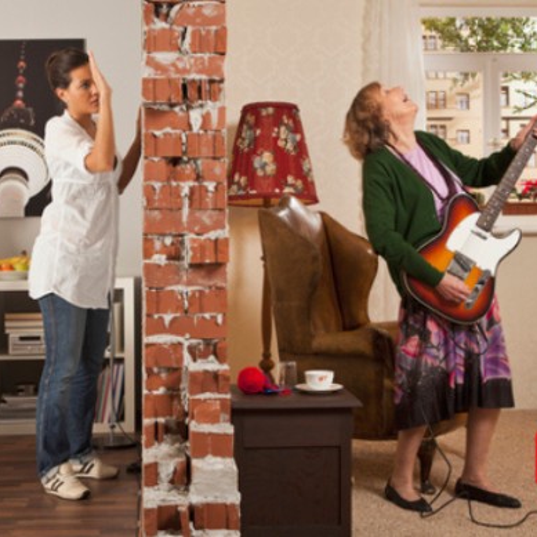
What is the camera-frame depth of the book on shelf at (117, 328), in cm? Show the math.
Edges: (117, 301), (116, 354)
True size across the view ≈ 25.4 cm
Apparent size = sqrt((117 - 116)^2 + (354 - 301)^2) = 53 px
Focal length ≈ 900 px
Distance from the camera = focal length * true size / apparent size = 900 * 25.4 / 53 = 431.3 cm
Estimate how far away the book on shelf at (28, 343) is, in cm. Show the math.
Edges: (7, 343), (44, 343)
True size across the view ≈ 17.4 cm
Apparent size = 44 - 7 = 37 px
Distance from the camera = focal length * true size / apparent size = 900 * 17.4 / 37 = 423.2 cm
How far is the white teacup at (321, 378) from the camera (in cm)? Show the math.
Edges: (304, 379), (334, 379)
True size across the view ≈ 8.6 cm
Apparent size = 334 - 304 = 30 px
Distance from the camera = focal length * true size / apparent size = 900 * 8.6 / 30 = 258.0 cm
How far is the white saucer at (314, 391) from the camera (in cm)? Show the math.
Edges: (294, 388), (343, 388)
True size across the view ≈ 14.5 cm
Apparent size = 343 - 294 = 49 px
Distance from the camera = focal length * true size / apparent size = 900 * 14.5 / 49 = 266.3 cm
